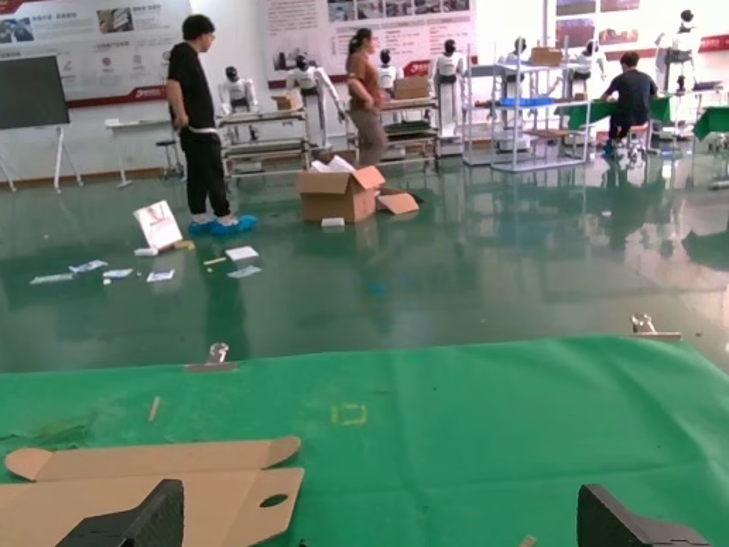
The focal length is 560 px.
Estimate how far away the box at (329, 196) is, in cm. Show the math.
Actual size ≈ 60.8 cm
Edges: (300, 199), (375, 193)
Size in the image = √((375 - 300)² + (199 - 193)²) = 75 px
Distance from the camera = focal length × actual size / size in the image = 560 × 60.8 / 75 = 454.0 cm
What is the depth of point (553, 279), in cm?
322.3
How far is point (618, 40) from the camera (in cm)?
675.3
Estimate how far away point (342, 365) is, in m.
0.737
